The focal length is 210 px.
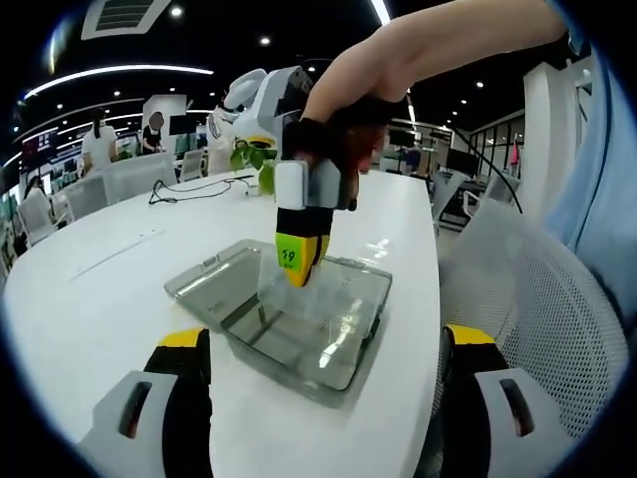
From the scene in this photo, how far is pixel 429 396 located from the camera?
0.435 ft

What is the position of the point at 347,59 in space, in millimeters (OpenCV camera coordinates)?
(18, -121, 102)

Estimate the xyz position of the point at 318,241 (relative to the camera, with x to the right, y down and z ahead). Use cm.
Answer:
(0.0, 0.2, 16.2)

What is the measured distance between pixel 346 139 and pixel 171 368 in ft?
0.574

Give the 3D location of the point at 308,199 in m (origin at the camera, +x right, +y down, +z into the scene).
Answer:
(-0.007, -0.027, 0.140)

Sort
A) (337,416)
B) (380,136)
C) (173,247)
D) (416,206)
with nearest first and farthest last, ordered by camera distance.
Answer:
(337,416)
(380,136)
(173,247)
(416,206)

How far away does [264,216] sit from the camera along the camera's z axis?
1.726 ft

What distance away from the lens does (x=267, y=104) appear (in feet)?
0.430

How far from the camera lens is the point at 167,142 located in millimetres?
2797

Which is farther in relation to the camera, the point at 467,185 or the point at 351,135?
the point at 467,185

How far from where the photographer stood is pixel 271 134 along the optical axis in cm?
15.1

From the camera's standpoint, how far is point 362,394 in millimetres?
144

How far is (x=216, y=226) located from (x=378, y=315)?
40.9 cm

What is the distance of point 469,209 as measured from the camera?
6.862 feet

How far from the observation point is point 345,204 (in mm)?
160

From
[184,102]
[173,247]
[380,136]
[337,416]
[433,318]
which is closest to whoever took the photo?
[337,416]

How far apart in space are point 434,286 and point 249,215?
0.451m

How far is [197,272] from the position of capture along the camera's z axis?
0.244m

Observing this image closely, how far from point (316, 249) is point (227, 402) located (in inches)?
6.08

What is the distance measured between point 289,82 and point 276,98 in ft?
0.058

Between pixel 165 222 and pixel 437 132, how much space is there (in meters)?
6.137

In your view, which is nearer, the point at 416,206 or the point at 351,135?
the point at 351,135
